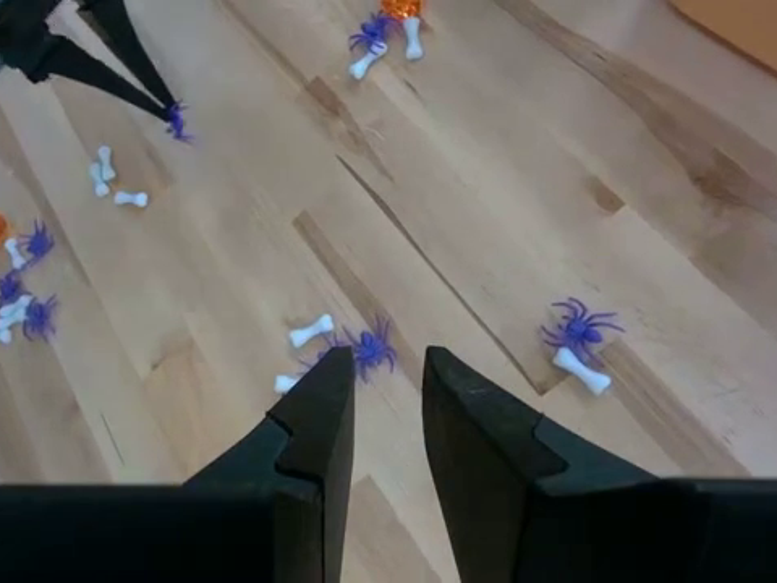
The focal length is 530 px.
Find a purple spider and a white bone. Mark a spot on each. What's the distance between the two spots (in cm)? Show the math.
Purple spider: at (575, 334), depth ≈ 23.8 cm
White bone: at (594, 379), depth ≈ 23.0 cm
Offset in the image plane ≈ 2.0 cm
Depth offset = 23.8 - 23.0 = 0.8 cm
Total distance = √(offset in the image plane² + depth offset²) = √(2.0² + 0.8²) = 2.2 cm
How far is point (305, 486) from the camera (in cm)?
5.6
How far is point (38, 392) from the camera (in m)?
0.339
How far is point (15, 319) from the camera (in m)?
0.357
